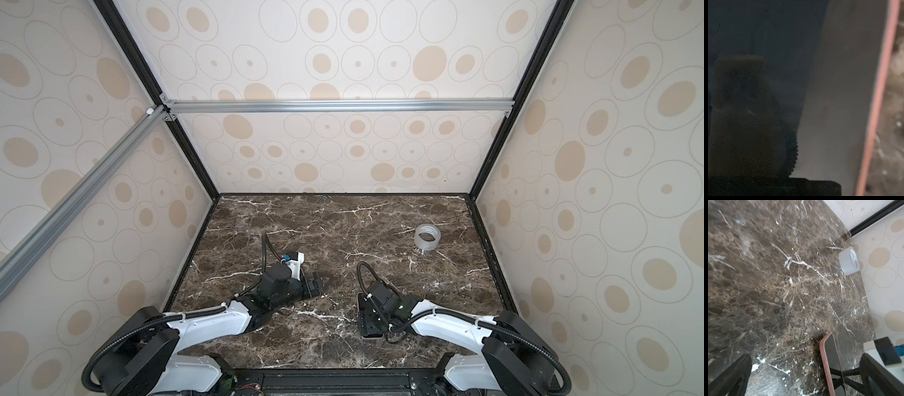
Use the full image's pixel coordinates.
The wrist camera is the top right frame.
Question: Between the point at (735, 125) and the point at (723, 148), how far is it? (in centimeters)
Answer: 0.9 centimeters or so.

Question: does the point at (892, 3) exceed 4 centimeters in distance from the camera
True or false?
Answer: true

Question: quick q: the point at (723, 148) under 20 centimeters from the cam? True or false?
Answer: true

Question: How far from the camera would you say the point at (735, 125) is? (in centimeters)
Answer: About 8.1 centimeters.

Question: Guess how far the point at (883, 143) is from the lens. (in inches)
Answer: About 3.7 inches.

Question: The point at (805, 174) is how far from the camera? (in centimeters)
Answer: Close to 8.6 centimeters.

